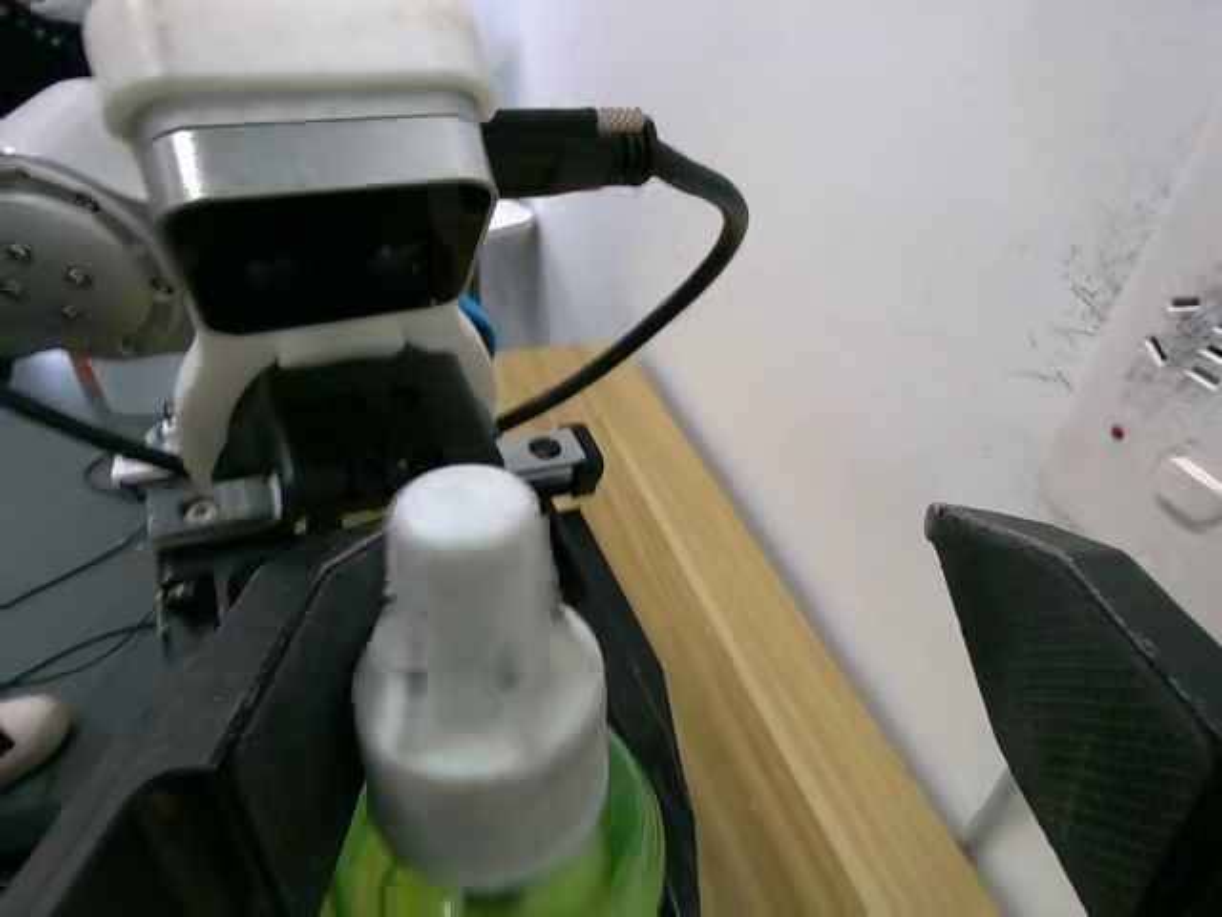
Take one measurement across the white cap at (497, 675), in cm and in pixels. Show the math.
True size ≈ 2.6 cm
Edge pixels: (353, 694), (601, 663)
Size in the image = √((601 − 353)² + (694 − 663)²) = 250 px
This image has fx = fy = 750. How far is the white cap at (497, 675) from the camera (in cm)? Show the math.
Depth = focal length × true size / size in the image = 750 × 2.6 / 250 = 7.8 cm
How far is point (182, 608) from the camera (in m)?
0.122
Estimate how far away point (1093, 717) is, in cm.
6.9
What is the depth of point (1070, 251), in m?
0.233
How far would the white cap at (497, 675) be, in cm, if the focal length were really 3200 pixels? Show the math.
Depth = focal length × true size / size in the image = 3200 × 2.6 / 250 = 33.3 cm
